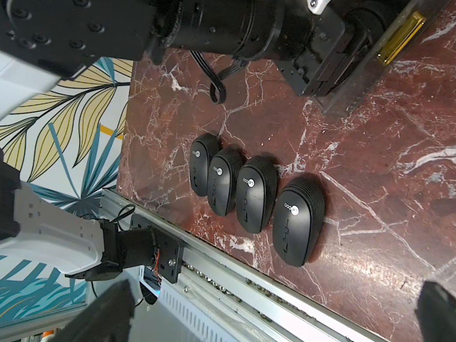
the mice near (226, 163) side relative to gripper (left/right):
Left.
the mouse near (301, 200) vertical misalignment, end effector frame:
Down 0.129 m.
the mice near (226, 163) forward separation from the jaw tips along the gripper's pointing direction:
0.300 m.
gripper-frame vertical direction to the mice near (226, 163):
Down.
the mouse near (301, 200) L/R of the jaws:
Right.
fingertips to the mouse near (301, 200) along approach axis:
0.204 m.
